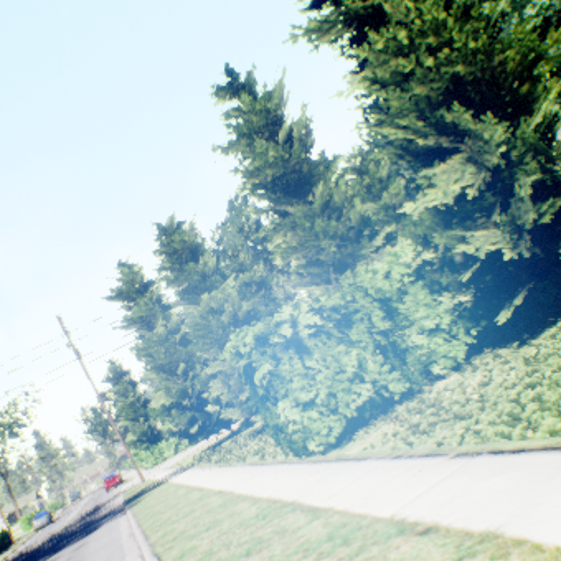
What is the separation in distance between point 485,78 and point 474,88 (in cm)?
46

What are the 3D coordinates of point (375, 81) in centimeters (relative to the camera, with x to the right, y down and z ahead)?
(164, -352, 1023)

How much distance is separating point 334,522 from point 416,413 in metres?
3.99

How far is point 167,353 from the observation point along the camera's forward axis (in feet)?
93.8

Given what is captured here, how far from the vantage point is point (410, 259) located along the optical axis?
36.4ft

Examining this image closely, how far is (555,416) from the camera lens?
5.28 meters

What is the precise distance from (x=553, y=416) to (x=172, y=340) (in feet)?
84.7

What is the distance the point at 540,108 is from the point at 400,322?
14.2ft

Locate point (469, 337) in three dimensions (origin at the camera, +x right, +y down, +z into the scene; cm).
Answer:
(381, 124, 1133)

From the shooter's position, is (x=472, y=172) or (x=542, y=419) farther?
(x=472, y=172)

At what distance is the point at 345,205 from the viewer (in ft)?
60.0

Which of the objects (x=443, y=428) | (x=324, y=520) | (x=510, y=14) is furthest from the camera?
(x=510, y=14)

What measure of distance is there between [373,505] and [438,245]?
6.13m

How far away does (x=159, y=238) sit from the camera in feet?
69.0

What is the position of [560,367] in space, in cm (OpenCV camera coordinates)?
(350, 115, 709)

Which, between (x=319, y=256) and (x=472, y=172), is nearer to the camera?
(x=472, y=172)

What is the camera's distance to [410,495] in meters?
5.01

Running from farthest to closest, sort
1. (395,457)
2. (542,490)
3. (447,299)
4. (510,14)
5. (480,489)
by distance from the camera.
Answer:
1. (510,14)
2. (447,299)
3. (395,457)
4. (480,489)
5. (542,490)

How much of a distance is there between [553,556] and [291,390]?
22.8 feet

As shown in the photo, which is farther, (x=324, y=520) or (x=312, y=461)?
(x=312, y=461)

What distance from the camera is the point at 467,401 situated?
26.0 feet

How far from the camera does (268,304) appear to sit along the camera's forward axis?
40.9m

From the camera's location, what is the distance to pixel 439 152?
10382 millimetres
